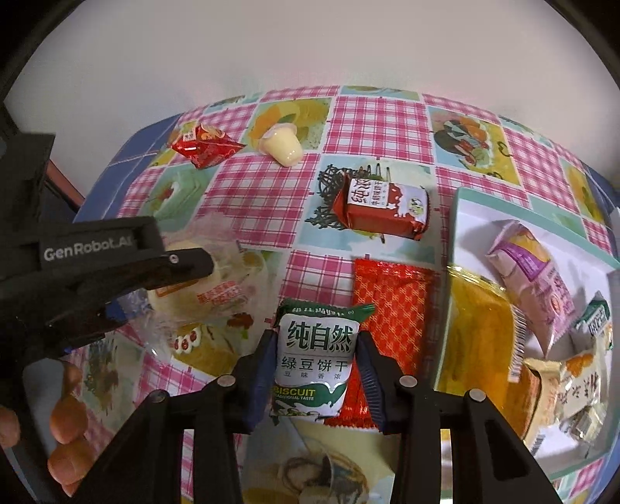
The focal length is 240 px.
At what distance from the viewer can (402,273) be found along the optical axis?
16.7 centimetres

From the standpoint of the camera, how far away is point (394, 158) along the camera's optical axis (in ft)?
0.727

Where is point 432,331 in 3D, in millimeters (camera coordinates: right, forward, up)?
(81, 146, -40)

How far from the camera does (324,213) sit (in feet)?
0.677

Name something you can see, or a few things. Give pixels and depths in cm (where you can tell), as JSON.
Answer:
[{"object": "pouch", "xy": [206, 149], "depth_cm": 22.5}, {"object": "red sachet", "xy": [391, 299], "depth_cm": 15.9}, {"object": "tray", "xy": [476, 206], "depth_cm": 16.9}, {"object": "purple-and-orange packet", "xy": [530, 278]}, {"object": "dark red pack", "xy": [384, 210], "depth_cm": 17.0}, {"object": "cake", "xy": [210, 291], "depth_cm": 13.7}]

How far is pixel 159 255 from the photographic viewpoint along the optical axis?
2.78 inches

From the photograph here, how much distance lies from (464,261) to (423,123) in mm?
190

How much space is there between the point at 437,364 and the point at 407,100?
32.4 centimetres

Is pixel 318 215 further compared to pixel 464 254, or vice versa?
pixel 318 215

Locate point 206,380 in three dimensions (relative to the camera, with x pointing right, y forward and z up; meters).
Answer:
(-0.086, 0.163, -0.086)

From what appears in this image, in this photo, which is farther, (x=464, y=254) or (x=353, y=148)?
(x=353, y=148)

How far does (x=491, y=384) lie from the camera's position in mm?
93

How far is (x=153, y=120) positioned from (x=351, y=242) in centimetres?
60.6

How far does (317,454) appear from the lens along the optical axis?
131 mm

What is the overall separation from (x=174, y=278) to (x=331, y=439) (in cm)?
14.3

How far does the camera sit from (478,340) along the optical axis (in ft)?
0.356

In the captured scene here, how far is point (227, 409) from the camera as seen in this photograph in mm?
62

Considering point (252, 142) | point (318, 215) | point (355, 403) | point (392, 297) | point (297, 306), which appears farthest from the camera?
point (252, 142)
